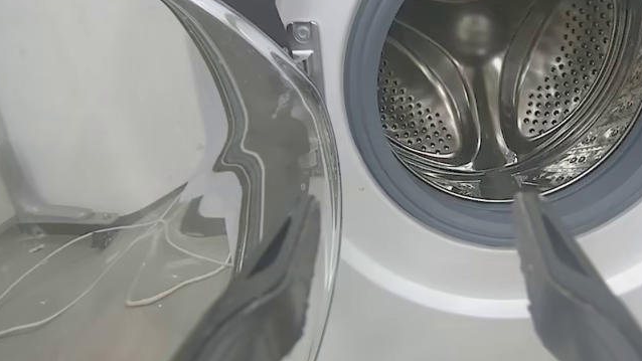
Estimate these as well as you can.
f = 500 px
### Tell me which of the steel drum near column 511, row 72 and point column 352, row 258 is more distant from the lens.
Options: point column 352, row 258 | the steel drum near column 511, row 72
the steel drum near column 511, row 72

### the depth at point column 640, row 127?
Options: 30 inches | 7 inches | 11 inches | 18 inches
18 inches

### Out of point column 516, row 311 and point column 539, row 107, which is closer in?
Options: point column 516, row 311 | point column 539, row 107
point column 516, row 311

